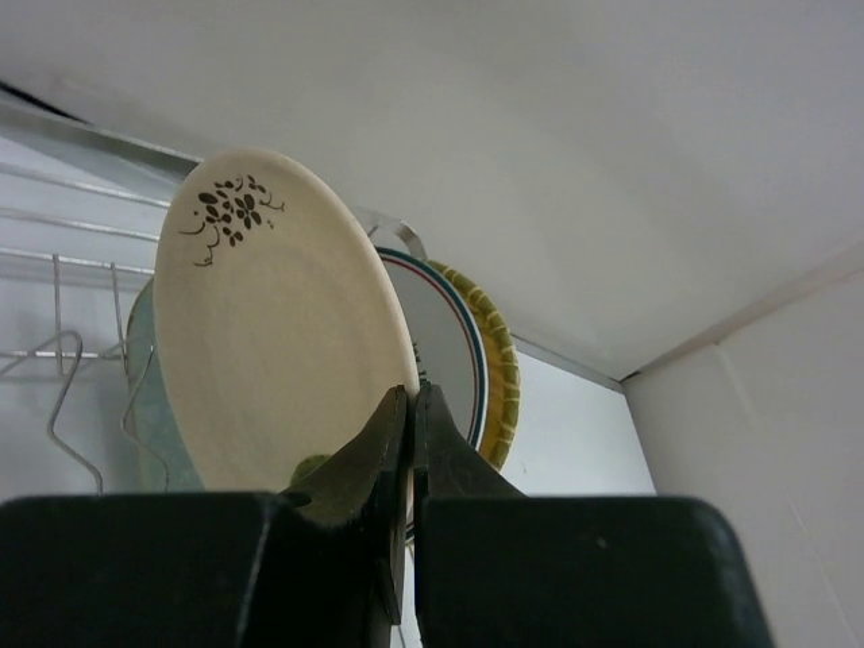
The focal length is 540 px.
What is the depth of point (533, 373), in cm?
67.2
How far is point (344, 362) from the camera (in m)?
0.173
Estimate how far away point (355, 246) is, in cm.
15.4
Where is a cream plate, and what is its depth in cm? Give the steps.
Pixel: (284, 338)
Edge pixels: (218, 155), (318, 454)
Apparent span = sqrt((318 - 218)^2 + (454 - 155)^2) = 315 px
Real span ≈ 10.7 cm
Depth = focal length * real span / apparent span = 540 * 10.7 / 315 = 18.3 cm
